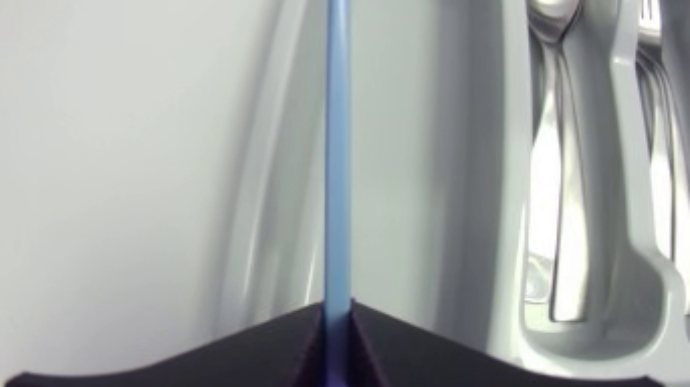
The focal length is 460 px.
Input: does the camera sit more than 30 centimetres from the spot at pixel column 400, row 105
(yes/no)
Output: no
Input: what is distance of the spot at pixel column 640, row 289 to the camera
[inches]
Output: ~5.5 inches
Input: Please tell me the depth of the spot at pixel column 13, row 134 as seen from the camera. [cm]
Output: ~21.6 centimetres
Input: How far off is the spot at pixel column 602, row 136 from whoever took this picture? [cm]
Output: ~18.4 centimetres
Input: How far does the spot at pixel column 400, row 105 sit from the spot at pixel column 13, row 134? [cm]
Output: ~21.9 centimetres
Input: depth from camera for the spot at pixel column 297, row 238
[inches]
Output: ~7.1 inches
